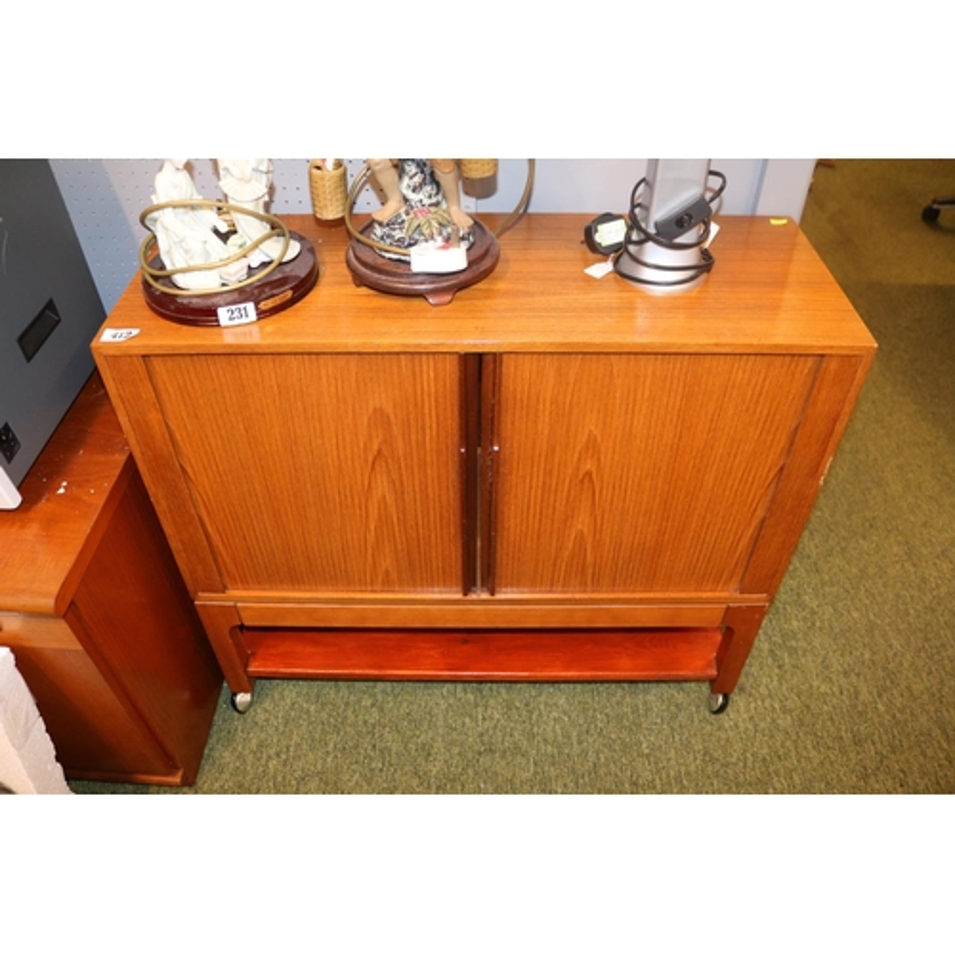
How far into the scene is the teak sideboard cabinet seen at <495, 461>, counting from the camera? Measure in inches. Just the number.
59.8

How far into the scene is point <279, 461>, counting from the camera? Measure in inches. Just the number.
59.4

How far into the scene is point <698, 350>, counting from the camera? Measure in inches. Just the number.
54.7

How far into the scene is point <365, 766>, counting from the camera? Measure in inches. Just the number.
71.4

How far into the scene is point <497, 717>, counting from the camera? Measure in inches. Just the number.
74.3

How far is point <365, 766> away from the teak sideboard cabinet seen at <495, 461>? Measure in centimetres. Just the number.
59.0

